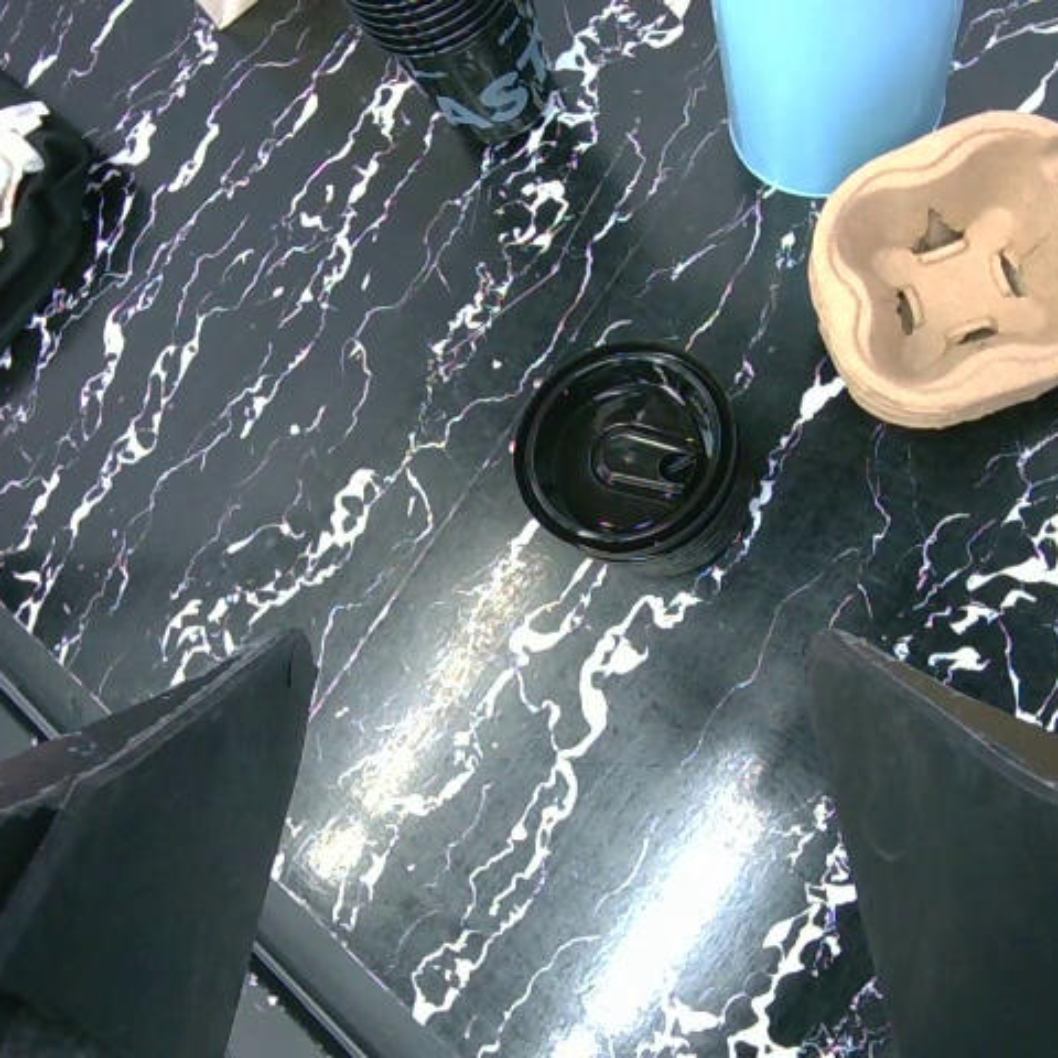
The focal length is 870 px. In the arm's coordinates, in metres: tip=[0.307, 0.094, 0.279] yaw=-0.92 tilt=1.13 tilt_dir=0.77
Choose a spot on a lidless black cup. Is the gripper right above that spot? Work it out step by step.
Lidless black cup: pixel (629, 439)
Going straight down, the gripper lands at: (714, 712)
Gap right in the image: about -0.021 m
Gap up in the image: about 0.109 m
Image right, in the arm's axes = (cos(yaw), sin(yaw)) = (cos(-0.92), sin(-0.92)) = (0.606, -0.796)
Image up, in the arm's axes = (-sin(yaw), cos(yaw)) = (0.796, 0.606)
Move = gap right * image right + gap up * image up = -0.021 * (0.606, -0.796) + 0.109 * (0.796, 0.606) = (0.074, 0.083) m
New position = tip + move = (0.307, 0.094) + (0.074, 0.083) = (0.381, 0.177) m
Length of the move = sqrt(0.074^2 + 0.083^2) = 0.111 m
Lined up (within 0.02 m)? 0.111 >= 0.02, so no
